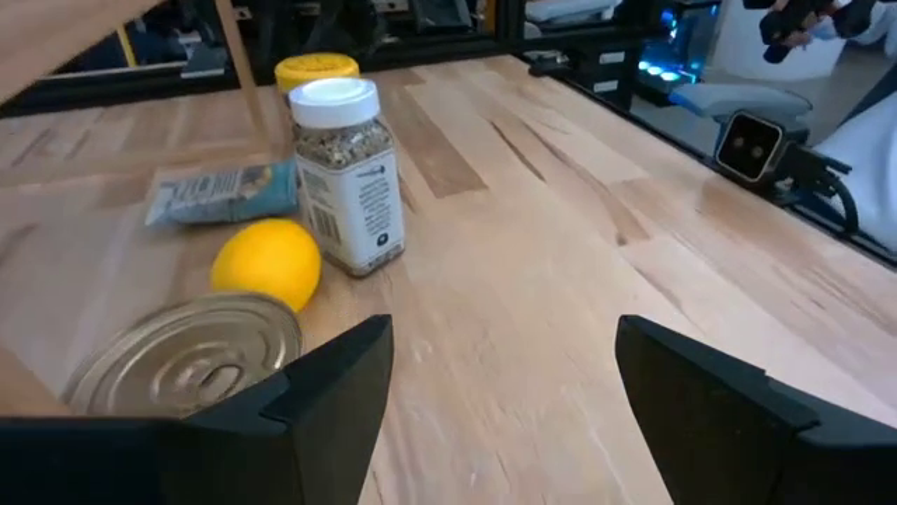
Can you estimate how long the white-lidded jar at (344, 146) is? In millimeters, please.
112 mm.
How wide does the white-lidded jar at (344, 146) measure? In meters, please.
0.054 m.
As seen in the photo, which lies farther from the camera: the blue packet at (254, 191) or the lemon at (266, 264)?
The blue packet.
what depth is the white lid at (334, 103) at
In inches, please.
8.8 in.
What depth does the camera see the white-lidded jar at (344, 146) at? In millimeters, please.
233 mm.
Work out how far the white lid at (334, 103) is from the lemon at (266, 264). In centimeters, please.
8.8 cm.
